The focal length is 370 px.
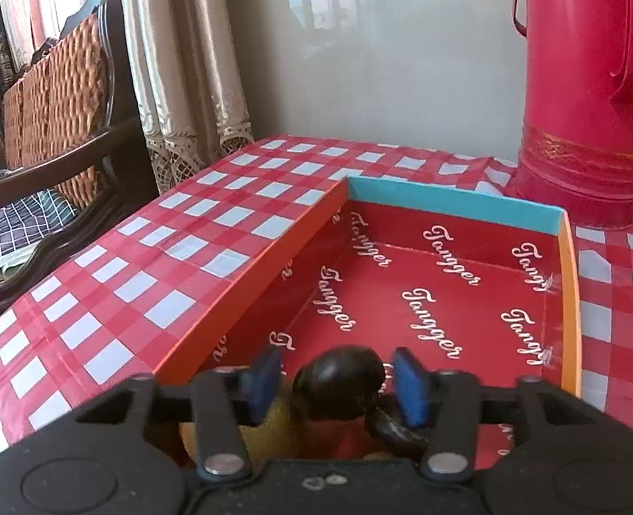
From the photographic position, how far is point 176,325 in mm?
254

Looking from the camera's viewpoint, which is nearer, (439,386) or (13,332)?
(439,386)

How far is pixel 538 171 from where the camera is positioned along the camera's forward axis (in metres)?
0.31

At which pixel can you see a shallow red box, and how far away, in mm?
(449,298), 240 mm

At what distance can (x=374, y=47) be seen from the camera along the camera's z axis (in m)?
0.46

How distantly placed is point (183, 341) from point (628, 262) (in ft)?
1.08

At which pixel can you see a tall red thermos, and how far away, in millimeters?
[585, 72], 221 millimeters

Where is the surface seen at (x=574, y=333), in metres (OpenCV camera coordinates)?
(0.112, 0.033, 0.134)

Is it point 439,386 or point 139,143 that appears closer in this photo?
point 439,386

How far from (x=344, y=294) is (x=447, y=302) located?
0.07m

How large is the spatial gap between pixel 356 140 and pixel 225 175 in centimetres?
21.3

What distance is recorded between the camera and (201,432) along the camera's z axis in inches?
2.59

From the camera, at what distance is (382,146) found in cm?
48.6

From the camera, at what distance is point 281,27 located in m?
0.52

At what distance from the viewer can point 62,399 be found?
205 mm

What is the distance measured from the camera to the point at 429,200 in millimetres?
260

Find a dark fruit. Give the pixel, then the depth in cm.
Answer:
[338,381], 12.0 cm

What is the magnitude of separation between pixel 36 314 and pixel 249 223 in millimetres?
232

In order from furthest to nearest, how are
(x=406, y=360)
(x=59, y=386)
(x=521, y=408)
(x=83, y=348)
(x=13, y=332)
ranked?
(x=13, y=332) → (x=83, y=348) → (x=59, y=386) → (x=406, y=360) → (x=521, y=408)

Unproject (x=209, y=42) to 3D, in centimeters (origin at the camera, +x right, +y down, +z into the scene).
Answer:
(-17.4, -34.3, 51.9)
